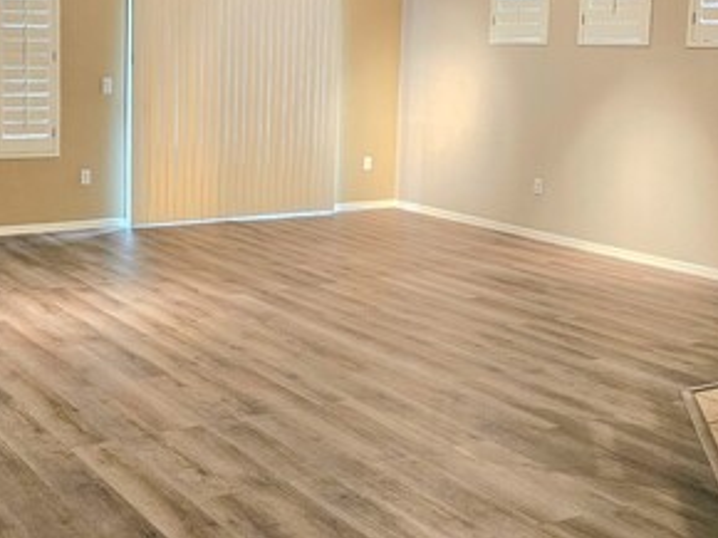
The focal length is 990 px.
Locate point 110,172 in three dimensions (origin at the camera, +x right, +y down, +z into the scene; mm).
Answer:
(-1971, -762, 7660)

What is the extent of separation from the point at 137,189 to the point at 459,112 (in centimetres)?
285

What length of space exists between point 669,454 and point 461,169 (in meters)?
5.13

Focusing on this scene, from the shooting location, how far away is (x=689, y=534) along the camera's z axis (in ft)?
10.5

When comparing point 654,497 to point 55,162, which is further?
point 55,162

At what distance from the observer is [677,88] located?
22.7 ft

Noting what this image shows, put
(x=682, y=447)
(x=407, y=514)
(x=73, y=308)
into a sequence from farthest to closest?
(x=73, y=308), (x=682, y=447), (x=407, y=514)

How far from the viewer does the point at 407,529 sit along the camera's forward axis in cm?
310

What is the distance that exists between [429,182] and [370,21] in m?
1.55

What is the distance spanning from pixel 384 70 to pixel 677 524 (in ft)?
21.0

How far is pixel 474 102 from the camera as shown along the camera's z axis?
8.44 metres

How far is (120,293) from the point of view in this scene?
5698 mm

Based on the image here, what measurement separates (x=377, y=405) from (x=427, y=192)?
5185mm

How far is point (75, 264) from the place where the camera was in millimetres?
6411

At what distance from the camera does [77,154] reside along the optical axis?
7448mm

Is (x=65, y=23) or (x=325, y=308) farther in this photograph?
(x=65, y=23)

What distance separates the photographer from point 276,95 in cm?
836

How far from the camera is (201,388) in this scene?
4177 millimetres

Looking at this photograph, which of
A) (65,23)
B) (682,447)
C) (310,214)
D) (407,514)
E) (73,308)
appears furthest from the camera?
(310,214)

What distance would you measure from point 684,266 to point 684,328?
5.14 feet

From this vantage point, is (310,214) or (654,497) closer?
(654,497)

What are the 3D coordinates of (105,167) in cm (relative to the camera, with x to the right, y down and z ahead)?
(-200, -80, 762)

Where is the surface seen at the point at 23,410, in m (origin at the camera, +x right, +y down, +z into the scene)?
(-1.30, 0.54, 3.78)
